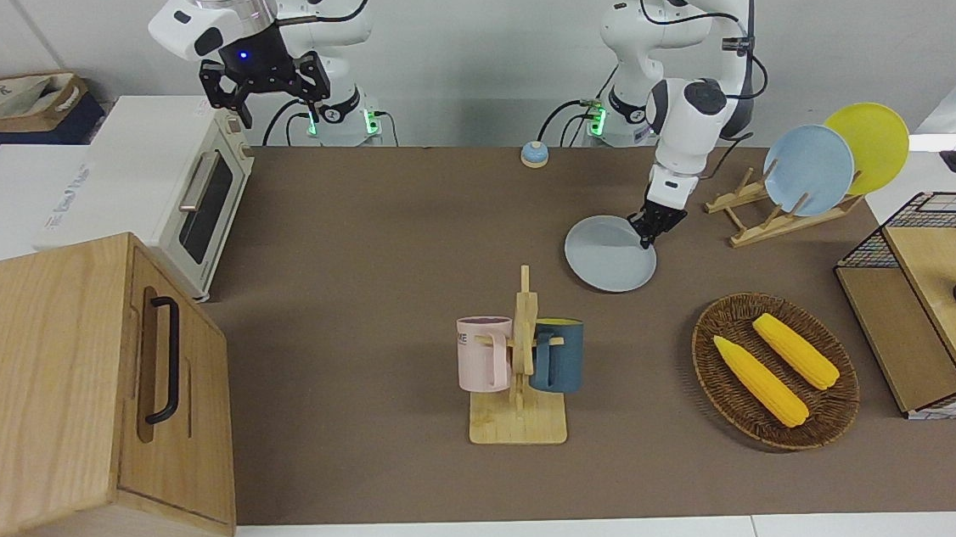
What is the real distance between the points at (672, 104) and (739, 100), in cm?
13.1
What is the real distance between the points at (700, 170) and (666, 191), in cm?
6.8
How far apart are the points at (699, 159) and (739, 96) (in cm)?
14.0
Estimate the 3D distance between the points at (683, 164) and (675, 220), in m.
0.186
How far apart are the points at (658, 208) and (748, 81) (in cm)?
26.3
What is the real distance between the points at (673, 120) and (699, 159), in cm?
8.2
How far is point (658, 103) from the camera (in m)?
0.897
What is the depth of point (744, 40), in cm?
88.0
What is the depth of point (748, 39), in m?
0.880
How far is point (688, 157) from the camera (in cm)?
86.8
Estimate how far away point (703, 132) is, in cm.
83.0
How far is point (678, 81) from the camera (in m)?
0.905
